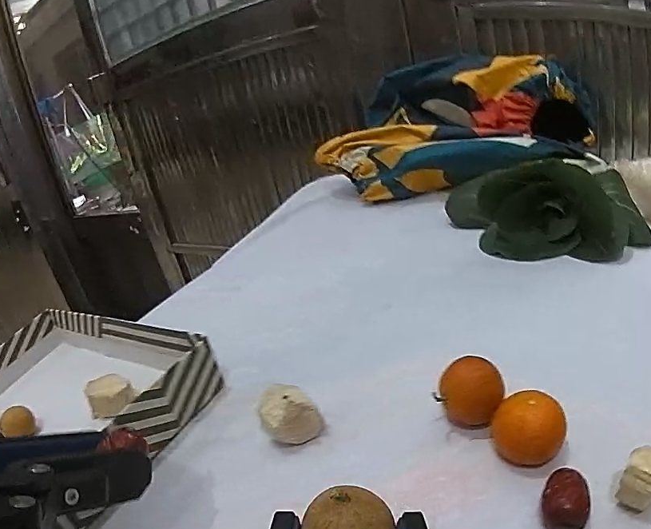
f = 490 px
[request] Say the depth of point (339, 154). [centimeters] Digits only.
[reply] 55.6
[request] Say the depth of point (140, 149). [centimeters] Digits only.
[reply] 115.2
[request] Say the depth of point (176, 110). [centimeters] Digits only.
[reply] 101.3
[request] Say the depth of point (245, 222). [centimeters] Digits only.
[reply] 106.6
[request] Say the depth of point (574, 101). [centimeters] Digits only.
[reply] 50.5
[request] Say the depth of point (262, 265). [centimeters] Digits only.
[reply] 44.7
